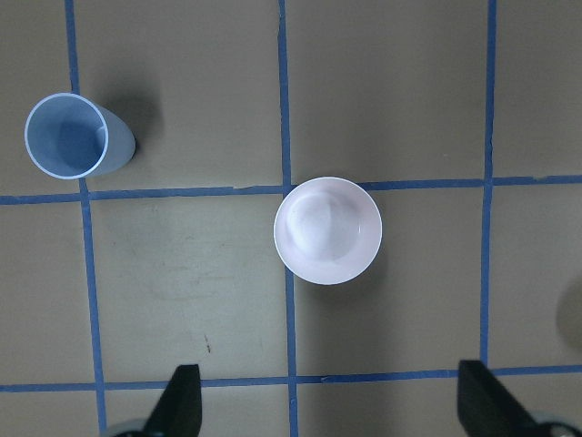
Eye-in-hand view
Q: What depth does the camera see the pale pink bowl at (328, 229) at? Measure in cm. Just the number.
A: 50.5
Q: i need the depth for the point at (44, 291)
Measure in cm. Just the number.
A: 51.4
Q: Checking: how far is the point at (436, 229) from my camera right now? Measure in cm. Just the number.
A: 50.7
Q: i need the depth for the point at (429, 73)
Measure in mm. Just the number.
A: 487
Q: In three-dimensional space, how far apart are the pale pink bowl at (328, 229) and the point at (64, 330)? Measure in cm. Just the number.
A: 34.9
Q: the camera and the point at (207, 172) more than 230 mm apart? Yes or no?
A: yes
